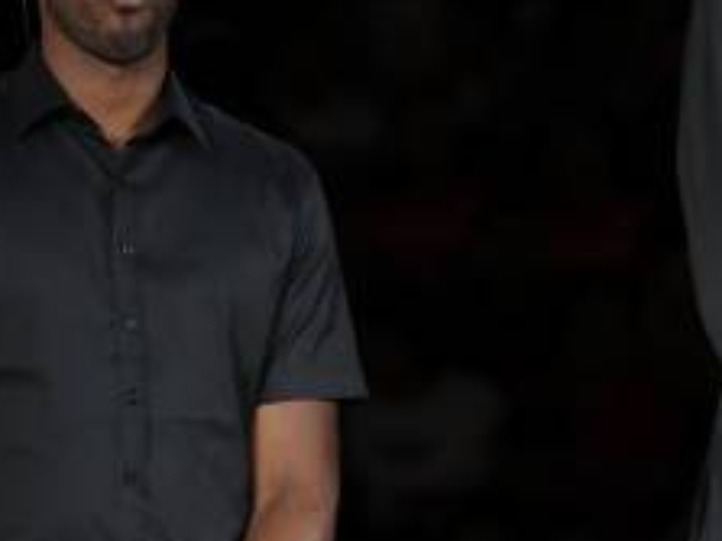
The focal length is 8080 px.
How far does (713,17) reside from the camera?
8483mm

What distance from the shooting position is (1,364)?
30.0 ft

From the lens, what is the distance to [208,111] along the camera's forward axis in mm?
9595

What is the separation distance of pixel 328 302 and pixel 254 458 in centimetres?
21

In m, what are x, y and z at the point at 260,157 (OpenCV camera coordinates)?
(-0.12, -0.13, 9.53)

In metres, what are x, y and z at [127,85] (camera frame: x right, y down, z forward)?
(-0.27, -0.22, 9.43)

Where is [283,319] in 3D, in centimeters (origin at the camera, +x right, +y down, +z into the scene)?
(-9, 6, 941)

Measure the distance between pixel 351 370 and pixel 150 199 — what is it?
1.04 ft

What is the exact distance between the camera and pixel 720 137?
8359 mm

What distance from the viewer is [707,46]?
27.9ft

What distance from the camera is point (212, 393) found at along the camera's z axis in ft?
30.3

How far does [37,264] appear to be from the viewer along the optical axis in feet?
30.2

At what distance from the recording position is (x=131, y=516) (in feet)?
29.9

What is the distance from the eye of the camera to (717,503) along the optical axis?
8488 mm
